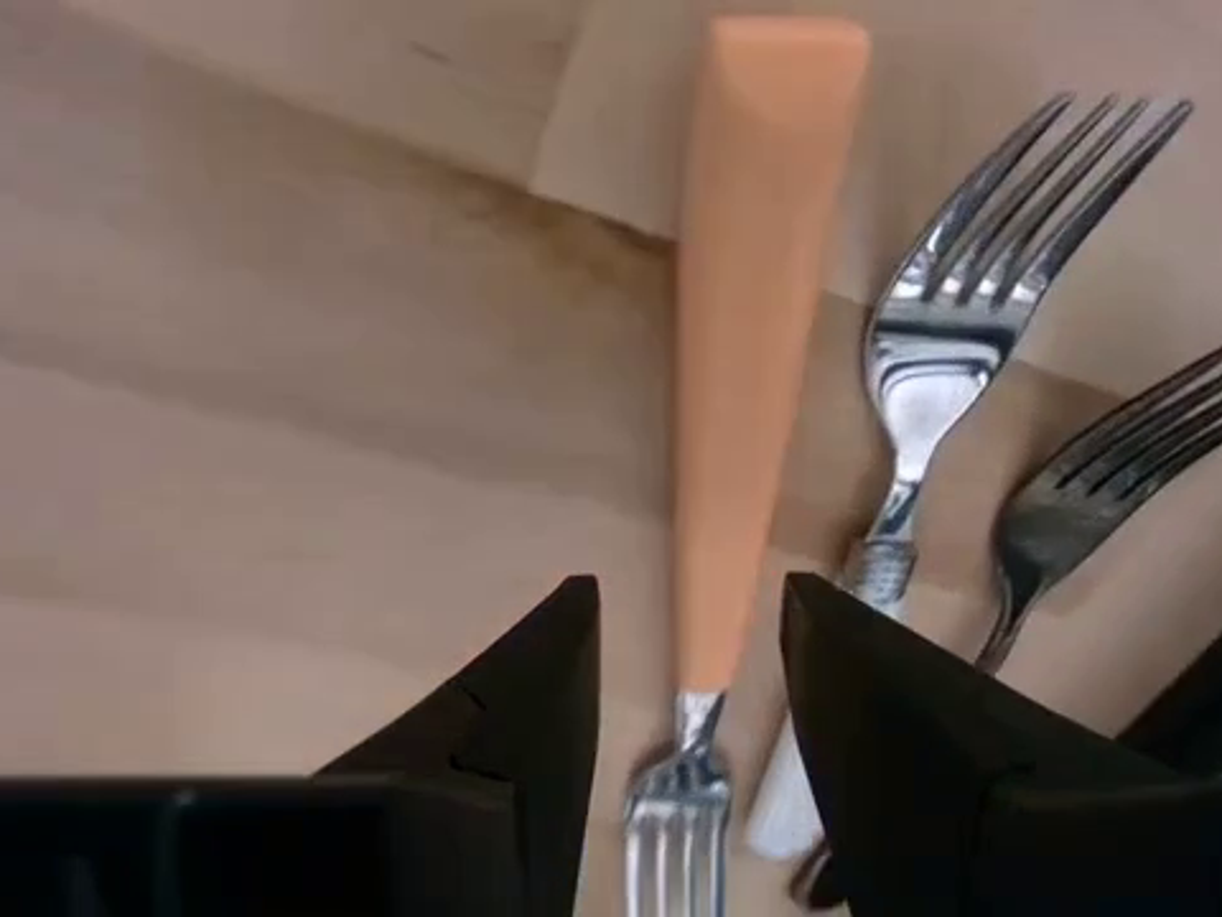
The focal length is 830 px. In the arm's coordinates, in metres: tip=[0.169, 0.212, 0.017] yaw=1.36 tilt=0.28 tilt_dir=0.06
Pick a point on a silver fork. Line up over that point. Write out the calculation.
Silver fork: at (1220, 396)
Going straight down, the gripper lands at: (678, 490)
Error right in the picture ≈ 0.087 m
Error up in the picture ≈ 0.011 m
Picture right, in the arm's axes = (cos(yaw), sin(yaw)) = (cos(1.36), sin(1.36)) = (0.209, 0.978)
Picture up, in the arm's axes = (-sin(yaw), cos(yaw)) = (-0.978, 0.209)
Move = error right * picture right + error up * picture up = 0.087 * (0.209, 0.978) + 0.011 * (-0.978, 0.209) = (0.007, 0.087) m
Target = tip + move = (0.169, 0.212) + (0.007, 0.087) = (0.176, 0.299) m
Length of the move = sqrt(0.007^2 + 0.087^2) = 0.087 m
Lined up already (within 0.02 m)? 0.087 >= 0.02, so no
